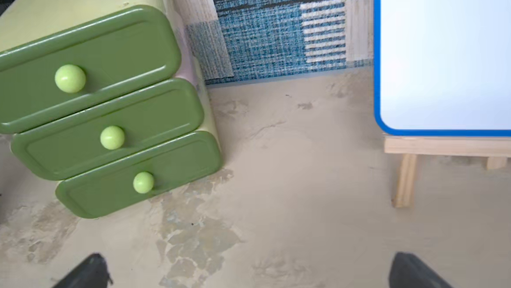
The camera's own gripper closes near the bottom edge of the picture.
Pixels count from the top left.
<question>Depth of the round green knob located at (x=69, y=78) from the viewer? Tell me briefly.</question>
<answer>It's about 26.5 centimeters away.</answer>
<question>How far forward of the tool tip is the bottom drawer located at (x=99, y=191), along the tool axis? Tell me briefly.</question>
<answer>22.2 centimeters from the fingertips.</answer>
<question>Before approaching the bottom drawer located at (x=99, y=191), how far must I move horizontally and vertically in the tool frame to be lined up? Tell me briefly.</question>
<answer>Move 19.2 centimeters to the left and 16.9 centimeters down.</answer>
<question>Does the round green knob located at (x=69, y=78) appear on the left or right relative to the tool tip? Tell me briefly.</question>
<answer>The round green knob located at (x=69, y=78)? left.</answer>
